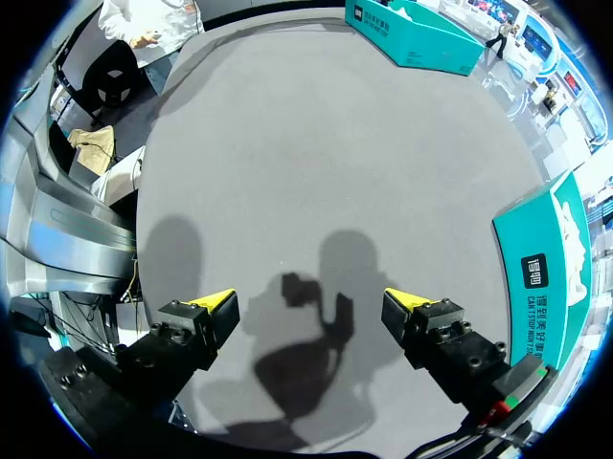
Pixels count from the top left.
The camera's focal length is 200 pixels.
- the spot at pixel <187, 248> camera distance (mm): 255
- z offset the spot at pixel <351, 112> from the spot at pixel <178, 289> (mm): 72
- 3D dist the spot at pixel <187, 248> to the spot at pixel <151, 251> (mm): 80
- farther one between the spot at pixel <151, 251> and the spot at pixel <285, 357>: spot at pixel <151, 251>
- the spot at pixel <345, 344> z-depth (mm): 216
- camera depth of the spot at pixel <267, 142> (mm): 296
- the spot at pixel <351, 112> distance from the spot at pixel <267, 142> (mm): 152
